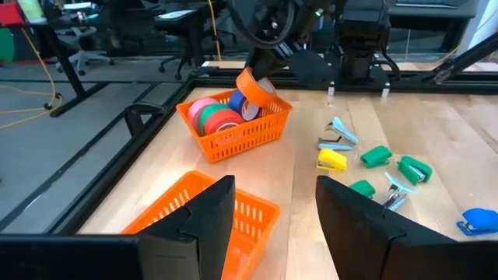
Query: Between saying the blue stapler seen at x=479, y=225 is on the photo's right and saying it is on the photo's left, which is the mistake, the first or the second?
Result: The second.
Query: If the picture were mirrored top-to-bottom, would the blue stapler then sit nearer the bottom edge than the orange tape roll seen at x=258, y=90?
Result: No.
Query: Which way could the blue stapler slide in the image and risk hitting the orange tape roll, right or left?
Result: Left.
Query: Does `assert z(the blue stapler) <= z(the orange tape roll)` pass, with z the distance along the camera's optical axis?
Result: Yes.
